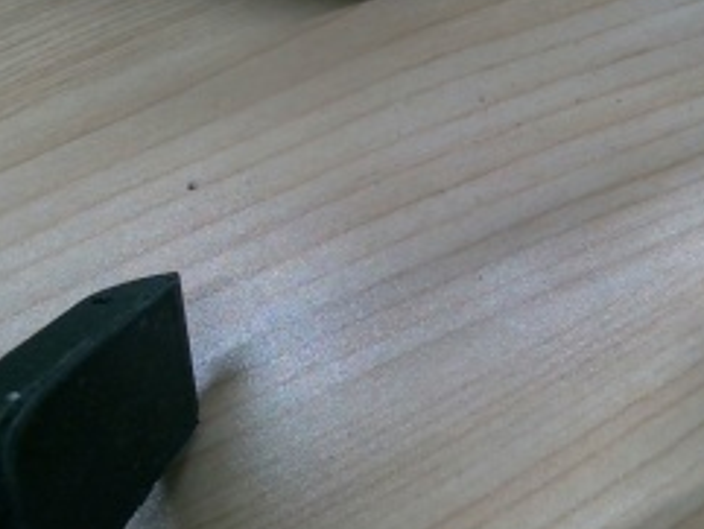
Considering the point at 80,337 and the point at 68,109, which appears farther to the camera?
the point at 68,109

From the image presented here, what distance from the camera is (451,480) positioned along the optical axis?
0.331 ft

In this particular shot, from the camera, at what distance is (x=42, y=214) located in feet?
0.41

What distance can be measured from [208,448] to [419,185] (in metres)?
0.06

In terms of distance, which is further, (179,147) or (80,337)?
(179,147)

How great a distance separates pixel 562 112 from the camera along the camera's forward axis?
13.0 centimetres

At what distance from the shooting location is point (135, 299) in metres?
0.08

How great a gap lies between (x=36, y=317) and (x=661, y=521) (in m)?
0.11

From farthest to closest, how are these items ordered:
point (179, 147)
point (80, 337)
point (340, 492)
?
point (179, 147) → point (340, 492) → point (80, 337)

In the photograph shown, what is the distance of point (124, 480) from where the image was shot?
0.247 feet

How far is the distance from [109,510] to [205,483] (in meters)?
0.03

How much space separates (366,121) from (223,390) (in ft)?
0.20

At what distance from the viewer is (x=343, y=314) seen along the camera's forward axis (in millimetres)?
116

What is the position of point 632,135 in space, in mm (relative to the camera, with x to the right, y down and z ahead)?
(59, -27, 126)

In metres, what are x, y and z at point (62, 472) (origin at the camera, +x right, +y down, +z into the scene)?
(-0.028, 0.020, 0.066)

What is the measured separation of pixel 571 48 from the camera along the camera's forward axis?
136 millimetres

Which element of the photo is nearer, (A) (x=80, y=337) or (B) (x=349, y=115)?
(A) (x=80, y=337)

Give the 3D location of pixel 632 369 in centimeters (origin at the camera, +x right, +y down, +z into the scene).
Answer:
(5.0, 1.9, 10.7)

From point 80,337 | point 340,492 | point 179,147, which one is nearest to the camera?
point 80,337

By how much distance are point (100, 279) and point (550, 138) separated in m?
0.09

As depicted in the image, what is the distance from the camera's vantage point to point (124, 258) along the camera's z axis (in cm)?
11.4

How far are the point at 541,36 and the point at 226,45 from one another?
0.231ft

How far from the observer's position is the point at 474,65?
137 mm
